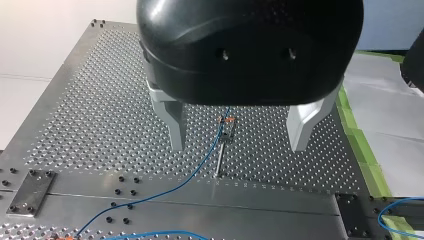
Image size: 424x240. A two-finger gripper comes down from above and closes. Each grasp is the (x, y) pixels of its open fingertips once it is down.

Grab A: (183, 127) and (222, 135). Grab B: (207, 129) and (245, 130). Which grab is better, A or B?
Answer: B

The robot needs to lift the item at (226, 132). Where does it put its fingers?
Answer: [[216, 120], [235, 143]]

